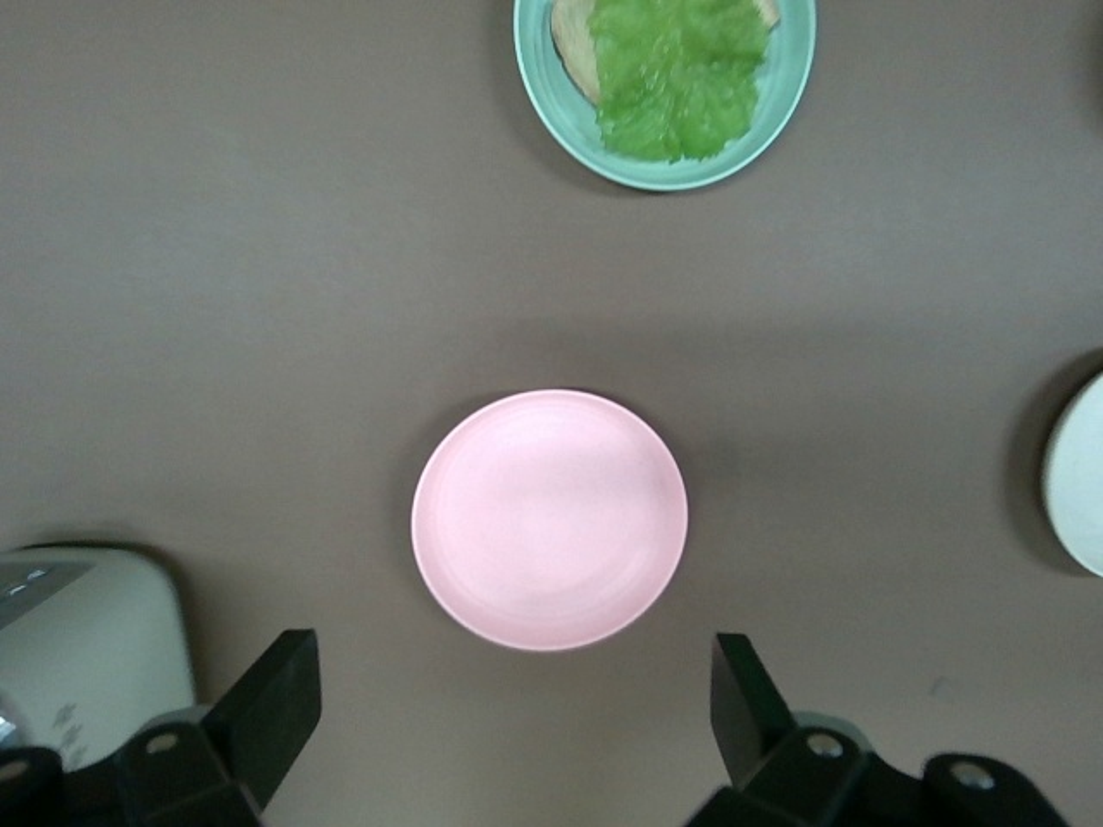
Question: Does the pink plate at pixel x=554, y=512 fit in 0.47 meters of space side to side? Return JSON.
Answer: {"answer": true}

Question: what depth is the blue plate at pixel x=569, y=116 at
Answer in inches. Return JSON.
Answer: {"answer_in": 17.5}

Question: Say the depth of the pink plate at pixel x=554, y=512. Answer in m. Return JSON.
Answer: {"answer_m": 0.503}

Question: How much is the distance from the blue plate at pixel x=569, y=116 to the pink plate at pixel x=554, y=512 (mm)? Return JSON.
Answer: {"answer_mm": 279}

